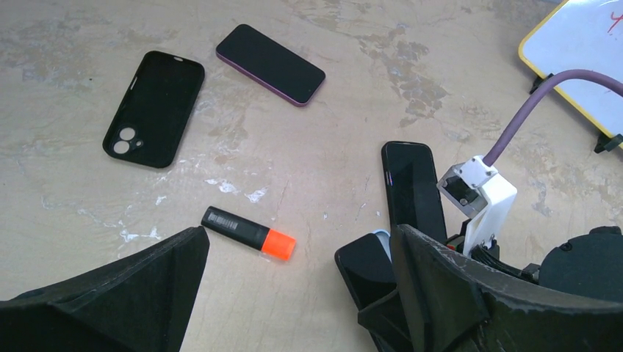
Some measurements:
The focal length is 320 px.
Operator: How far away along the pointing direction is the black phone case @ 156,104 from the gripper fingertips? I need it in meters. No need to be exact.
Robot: 0.24 m.
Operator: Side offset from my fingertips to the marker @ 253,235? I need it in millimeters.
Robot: Best guess: 61 mm left.
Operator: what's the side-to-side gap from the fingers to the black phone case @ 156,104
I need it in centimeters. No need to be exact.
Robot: 18 cm left or so.
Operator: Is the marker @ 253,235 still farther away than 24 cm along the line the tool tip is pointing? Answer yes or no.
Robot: No
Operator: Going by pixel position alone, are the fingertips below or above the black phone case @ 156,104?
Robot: The fingertips appear below the black phone case @ 156,104 in the frame.
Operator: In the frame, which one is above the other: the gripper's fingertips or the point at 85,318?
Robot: The gripper's fingertips appear above the point at 85,318 in the frame.
